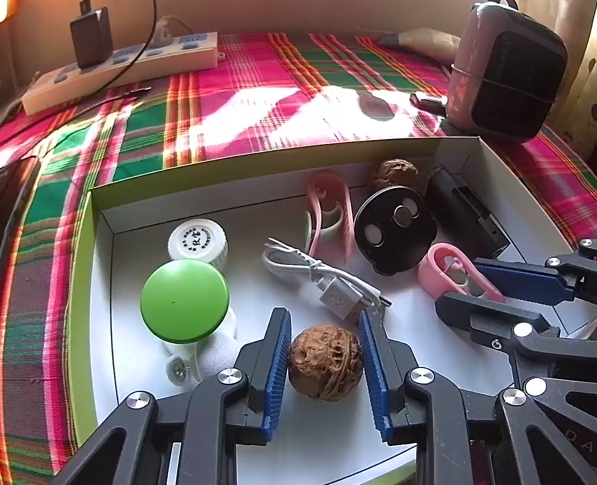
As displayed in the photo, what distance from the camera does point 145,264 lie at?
0.468 feet

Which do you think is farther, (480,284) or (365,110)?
(365,110)

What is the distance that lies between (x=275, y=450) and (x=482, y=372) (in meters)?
0.10

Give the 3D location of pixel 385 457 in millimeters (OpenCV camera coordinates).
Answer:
(33, 87, 98)

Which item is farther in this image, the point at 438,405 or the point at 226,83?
the point at 226,83

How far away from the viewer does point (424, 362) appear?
0.406 ft

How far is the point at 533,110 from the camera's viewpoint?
21.0 centimetres

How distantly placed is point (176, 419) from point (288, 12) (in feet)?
1.68

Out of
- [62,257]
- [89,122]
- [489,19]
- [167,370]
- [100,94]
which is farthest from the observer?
[100,94]

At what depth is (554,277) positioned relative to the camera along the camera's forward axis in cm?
10.3

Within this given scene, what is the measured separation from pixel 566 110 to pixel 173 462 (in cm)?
100.6

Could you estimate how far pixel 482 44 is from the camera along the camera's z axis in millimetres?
178

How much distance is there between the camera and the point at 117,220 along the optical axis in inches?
5.67

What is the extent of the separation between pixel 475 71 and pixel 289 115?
6.41 inches

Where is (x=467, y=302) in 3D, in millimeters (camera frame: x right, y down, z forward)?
(73, 27, 118)

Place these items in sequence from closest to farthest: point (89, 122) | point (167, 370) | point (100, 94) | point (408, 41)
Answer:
point (167, 370) < point (89, 122) < point (100, 94) < point (408, 41)

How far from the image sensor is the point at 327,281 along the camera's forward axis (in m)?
0.13

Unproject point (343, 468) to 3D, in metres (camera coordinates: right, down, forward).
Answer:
(0.015, 0.088, 0.095)

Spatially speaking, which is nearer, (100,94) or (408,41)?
(100,94)

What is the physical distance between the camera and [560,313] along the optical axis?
0.13 meters

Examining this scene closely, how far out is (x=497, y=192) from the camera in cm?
17.4

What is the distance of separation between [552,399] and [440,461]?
0.151 feet

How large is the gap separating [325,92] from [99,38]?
0.27m
